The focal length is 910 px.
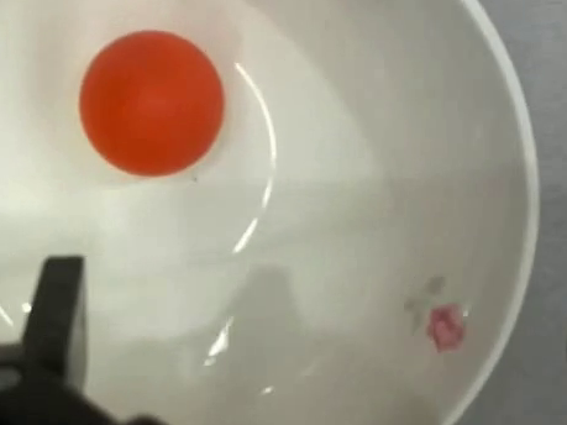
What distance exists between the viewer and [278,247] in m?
0.284

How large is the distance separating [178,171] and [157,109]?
0.84 inches

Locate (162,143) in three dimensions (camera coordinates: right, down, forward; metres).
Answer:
(-0.033, -0.018, 0.240)

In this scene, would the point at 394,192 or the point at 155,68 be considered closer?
the point at 155,68

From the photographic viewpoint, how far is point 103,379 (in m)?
0.273

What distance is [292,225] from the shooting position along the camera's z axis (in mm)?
282

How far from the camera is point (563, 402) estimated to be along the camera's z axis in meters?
0.333

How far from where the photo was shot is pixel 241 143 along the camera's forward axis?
0.897 feet

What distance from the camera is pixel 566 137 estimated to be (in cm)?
30.0

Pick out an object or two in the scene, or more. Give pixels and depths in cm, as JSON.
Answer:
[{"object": "orange ball", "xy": [151, 103], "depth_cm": 23.6}, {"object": "bowl", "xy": [382, 32], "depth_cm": 23.8}]

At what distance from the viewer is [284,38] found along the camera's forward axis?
0.260 metres

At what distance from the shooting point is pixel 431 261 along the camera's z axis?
0.254 m

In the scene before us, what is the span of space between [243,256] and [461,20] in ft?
0.354

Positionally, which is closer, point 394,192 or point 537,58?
point 394,192

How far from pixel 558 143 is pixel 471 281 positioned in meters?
0.083

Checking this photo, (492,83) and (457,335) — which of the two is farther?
(457,335)

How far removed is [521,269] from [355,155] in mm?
67

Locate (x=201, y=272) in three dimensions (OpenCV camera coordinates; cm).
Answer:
(-2.6, 1.9, 28.4)
